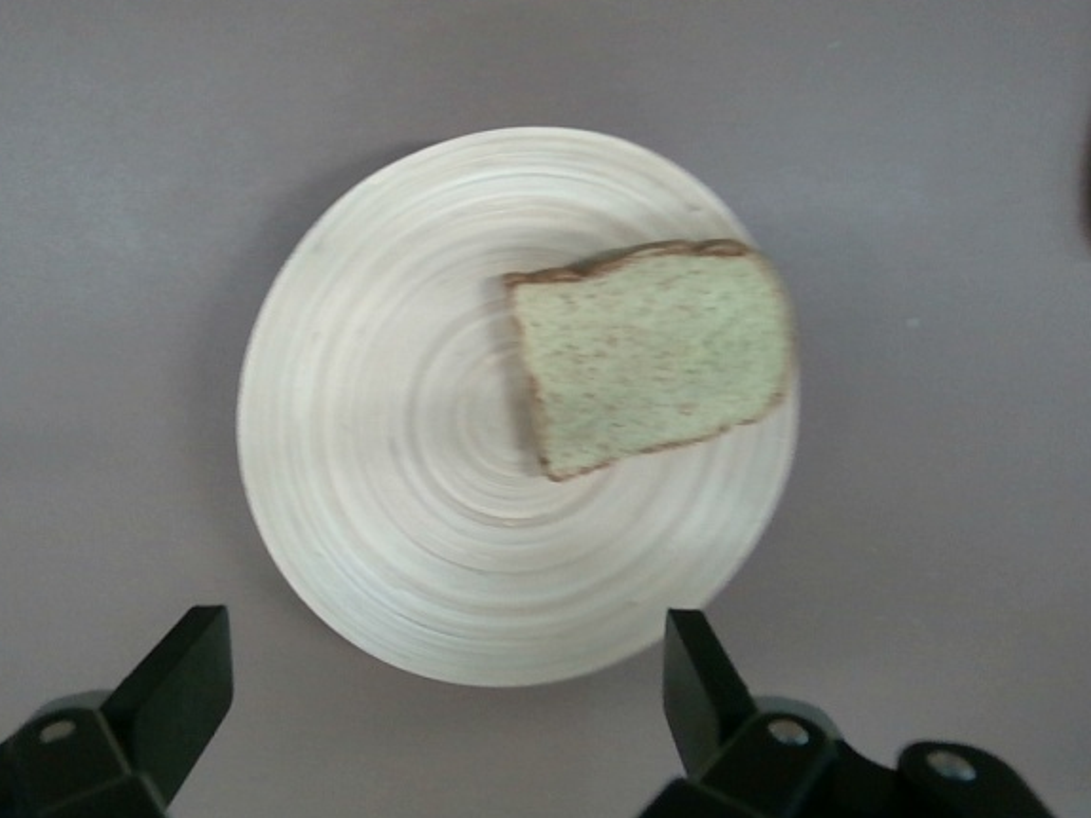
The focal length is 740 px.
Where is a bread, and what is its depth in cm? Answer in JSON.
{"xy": [659, 346], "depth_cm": 39.5}
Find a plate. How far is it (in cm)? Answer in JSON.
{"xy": [408, 517], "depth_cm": 41.2}
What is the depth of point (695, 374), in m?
0.40
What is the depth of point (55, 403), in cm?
37.7
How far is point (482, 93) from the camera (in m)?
0.40
